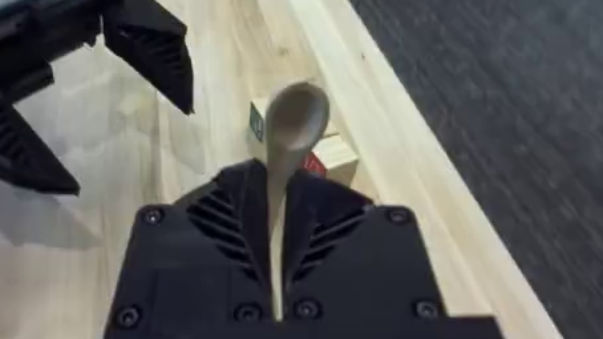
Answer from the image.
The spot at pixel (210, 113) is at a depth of 0.469 m.
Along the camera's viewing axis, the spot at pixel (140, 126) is 0.441 m out.
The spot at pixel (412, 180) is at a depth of 0.448 m.
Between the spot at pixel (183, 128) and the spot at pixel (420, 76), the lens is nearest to the spot at pixel (183, 128).
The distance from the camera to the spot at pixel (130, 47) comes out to 0.356 m.
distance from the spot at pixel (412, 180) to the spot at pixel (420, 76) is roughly 1.859 m
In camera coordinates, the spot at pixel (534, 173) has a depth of 1.864 m.
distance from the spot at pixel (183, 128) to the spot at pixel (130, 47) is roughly 0.110 m
